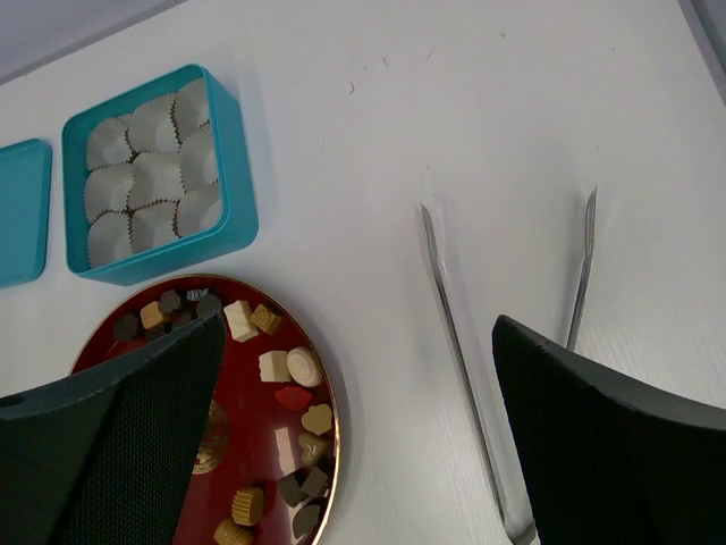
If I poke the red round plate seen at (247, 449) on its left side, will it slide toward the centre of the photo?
yes
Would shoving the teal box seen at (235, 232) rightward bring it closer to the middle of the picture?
yes
